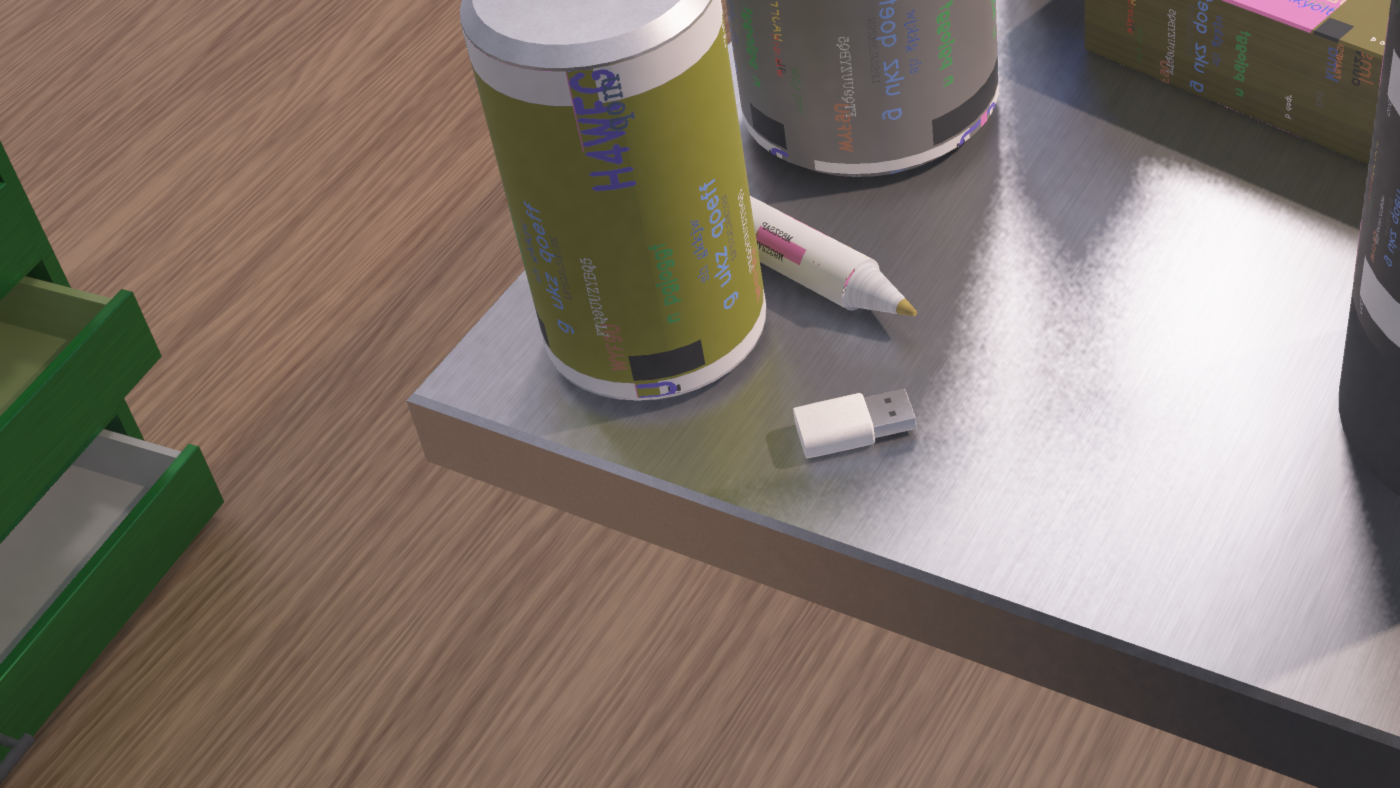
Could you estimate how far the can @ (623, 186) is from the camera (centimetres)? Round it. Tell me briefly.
Along the camera's viewing axis, the can @ (623, 186) is 49 centimeters out.
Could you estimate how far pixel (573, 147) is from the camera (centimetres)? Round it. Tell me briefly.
Along the camera's viewing axis, pixel (573, 147) is 49 centimeters out.
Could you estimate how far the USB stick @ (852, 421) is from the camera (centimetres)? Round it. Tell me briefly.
Along the camera's viewing axis, the USB stick @ (852, 421) is 52 centimeters out.
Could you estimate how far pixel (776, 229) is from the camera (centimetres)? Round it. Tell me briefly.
Along the camera's viewing axis, pixel (776, 229) is 57 centimeters out.
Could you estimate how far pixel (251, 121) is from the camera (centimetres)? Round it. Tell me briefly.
Along the camera's viewing axis, pixel (251, 121) is 224 centimeters out.
